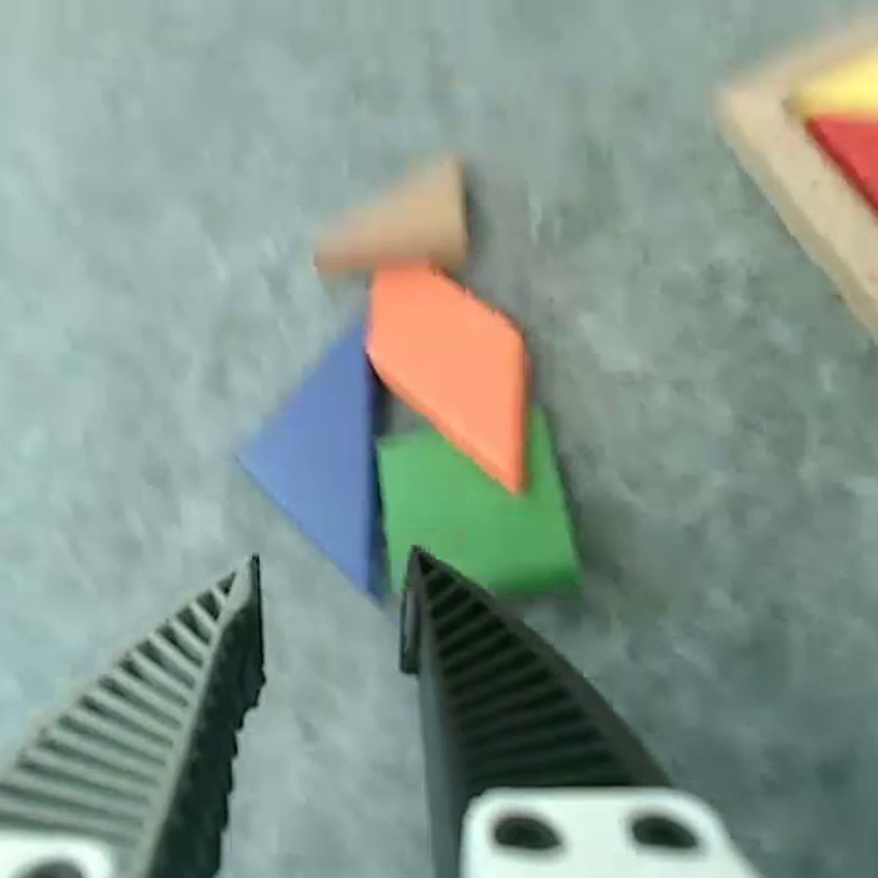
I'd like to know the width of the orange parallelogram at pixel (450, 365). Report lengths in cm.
2.7cm
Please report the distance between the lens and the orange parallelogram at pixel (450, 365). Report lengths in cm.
17.1cm
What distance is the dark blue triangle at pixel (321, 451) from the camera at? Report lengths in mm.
178mm
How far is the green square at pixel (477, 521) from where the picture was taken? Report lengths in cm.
16.0cm
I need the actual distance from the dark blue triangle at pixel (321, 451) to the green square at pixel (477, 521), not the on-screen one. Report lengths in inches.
1.5in
